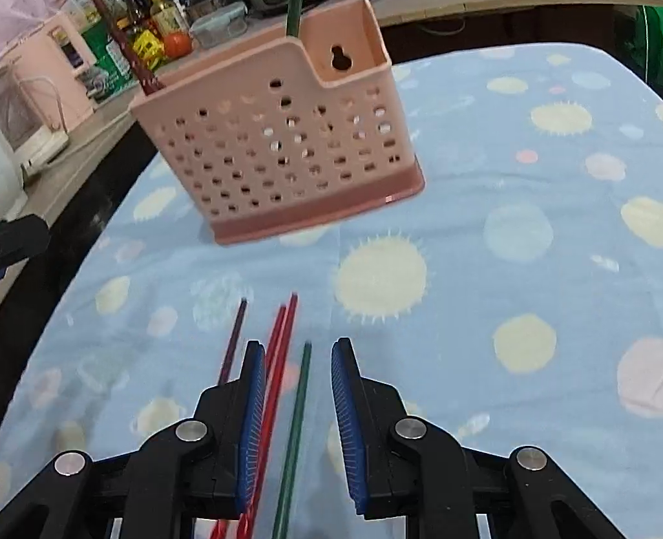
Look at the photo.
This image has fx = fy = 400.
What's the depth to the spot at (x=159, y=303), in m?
Approx. 0.318m
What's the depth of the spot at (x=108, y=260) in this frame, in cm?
Approx. 39.7cm
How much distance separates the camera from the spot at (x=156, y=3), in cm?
Approx. 90.6cm
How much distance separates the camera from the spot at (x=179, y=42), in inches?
Approx. 33.9in
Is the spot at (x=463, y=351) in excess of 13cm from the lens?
Yep
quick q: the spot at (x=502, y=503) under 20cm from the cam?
Yep
